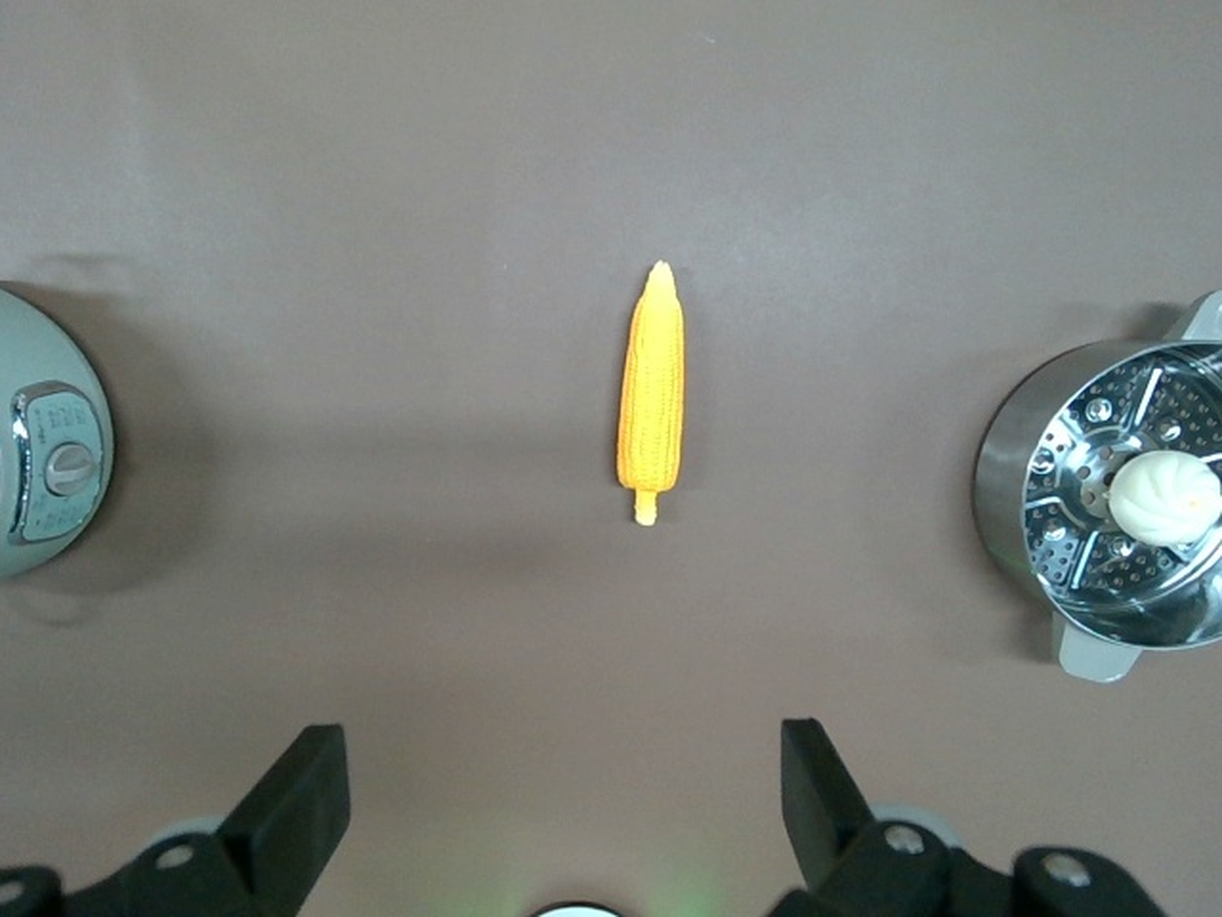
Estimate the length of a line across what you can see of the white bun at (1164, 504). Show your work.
True span ≈ 7.6 cm
Edge pixels: (1164, 449), (1164, 545)
Span in the image = 545 − 449 = 96 px
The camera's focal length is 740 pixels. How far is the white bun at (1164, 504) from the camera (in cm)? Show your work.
Distance = focal length × true span / span in the image = 740 × 7.6 / 96 = 58.6 cm
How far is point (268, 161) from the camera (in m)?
0.59
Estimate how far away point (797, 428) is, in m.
0.62
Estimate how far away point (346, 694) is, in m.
0.67
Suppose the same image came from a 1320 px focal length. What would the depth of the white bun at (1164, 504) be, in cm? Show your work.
Distance = focal length × true span / span in the image = 1320 × 7.6 / 96 = 104.5 cm
